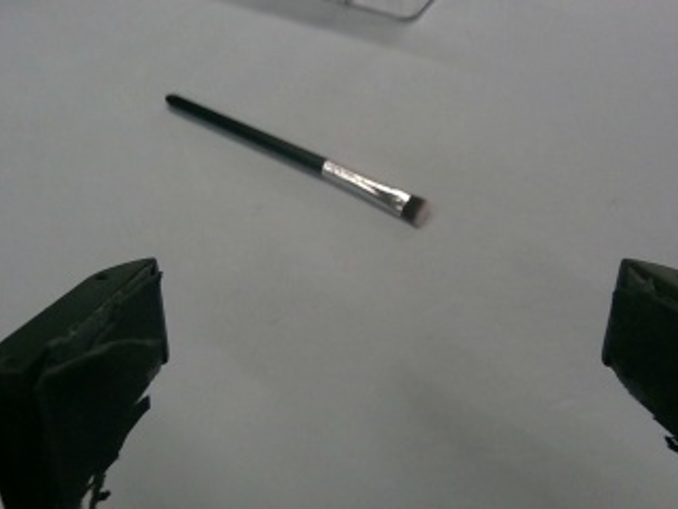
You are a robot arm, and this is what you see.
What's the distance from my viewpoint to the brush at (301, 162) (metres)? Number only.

0.206

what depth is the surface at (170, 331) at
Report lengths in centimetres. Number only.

17.6

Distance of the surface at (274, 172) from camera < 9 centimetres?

No.

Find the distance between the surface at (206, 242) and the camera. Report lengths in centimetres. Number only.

19.4

